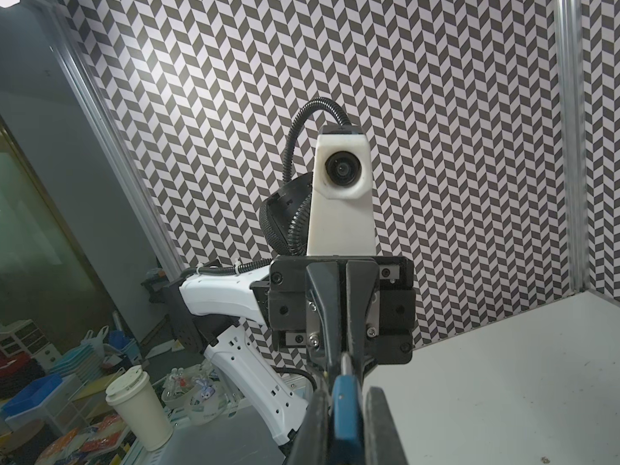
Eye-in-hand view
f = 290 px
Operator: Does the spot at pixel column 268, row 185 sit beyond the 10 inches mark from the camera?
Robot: Yep
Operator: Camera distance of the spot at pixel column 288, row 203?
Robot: ~10.1 inches
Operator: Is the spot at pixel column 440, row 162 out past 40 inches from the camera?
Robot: Nope
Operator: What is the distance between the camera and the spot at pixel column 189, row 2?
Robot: ~23.7 inches
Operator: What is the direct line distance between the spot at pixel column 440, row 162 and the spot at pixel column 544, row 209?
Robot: ~12.0 inches
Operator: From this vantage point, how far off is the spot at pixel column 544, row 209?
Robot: ~26.4 inches
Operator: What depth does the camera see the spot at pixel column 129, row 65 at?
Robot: ~24.6 inches
